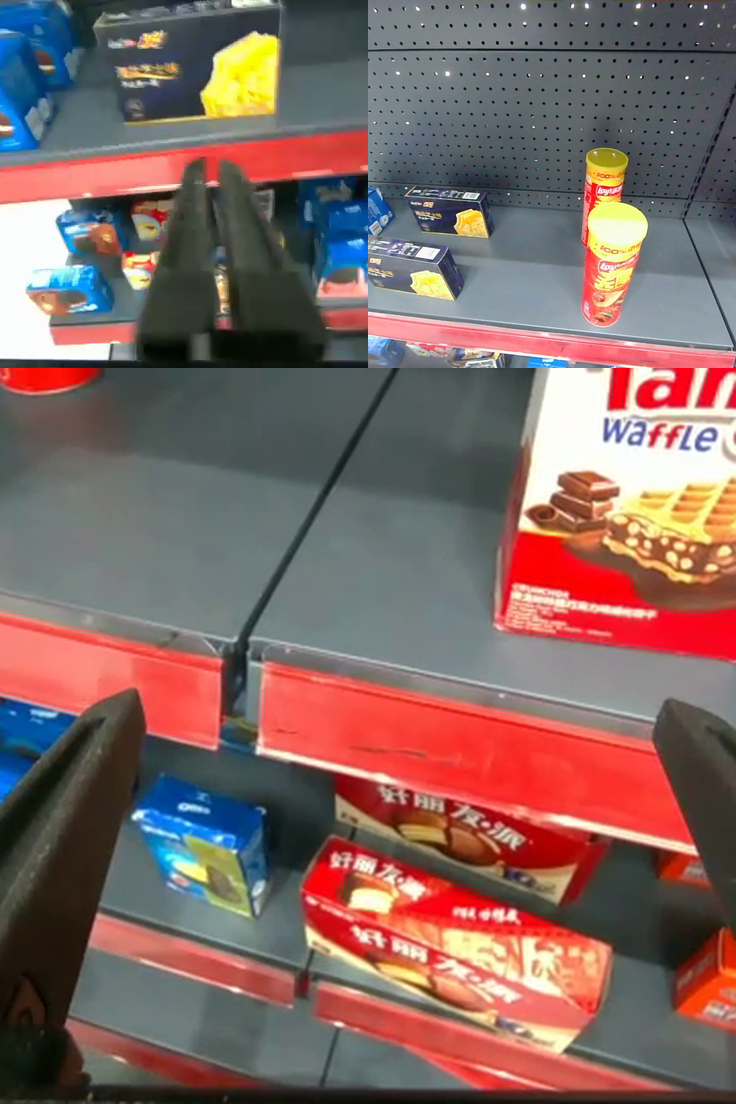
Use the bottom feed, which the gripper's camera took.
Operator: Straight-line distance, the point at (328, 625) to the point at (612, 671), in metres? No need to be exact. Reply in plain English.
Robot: distance from the point at (328, 625) to the point at (612, 671) is roughly 0.12 m
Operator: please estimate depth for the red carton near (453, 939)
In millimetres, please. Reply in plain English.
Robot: The distance from the camera to the red carton near (453, 939) is 514 mm.
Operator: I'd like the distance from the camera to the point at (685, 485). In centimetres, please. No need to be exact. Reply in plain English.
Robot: The distance between the lens and the point at (685, 485) is 22 cm.
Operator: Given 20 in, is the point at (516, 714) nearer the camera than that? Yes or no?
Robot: Yes
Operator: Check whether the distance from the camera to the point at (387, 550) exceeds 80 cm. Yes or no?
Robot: No
